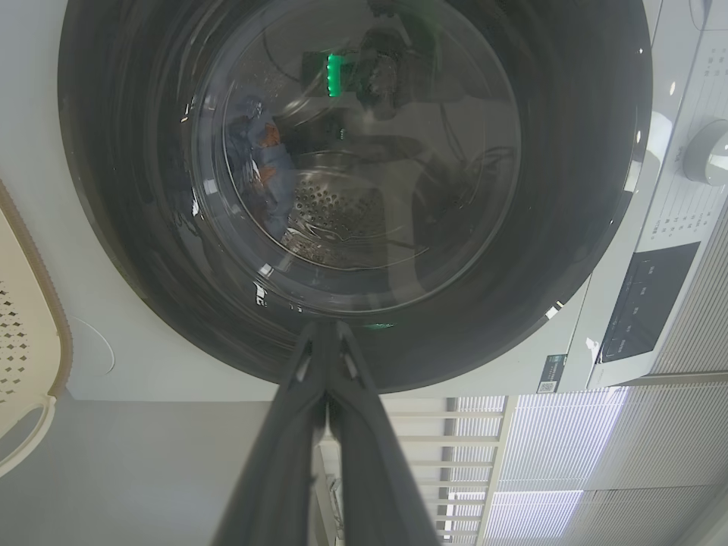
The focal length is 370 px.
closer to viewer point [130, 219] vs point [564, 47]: Point [564, 47].
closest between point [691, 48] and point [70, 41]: Point [70, 41].
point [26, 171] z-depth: 34.0 cm.
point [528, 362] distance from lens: 45.7 cm.
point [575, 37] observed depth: 27.2 cm.
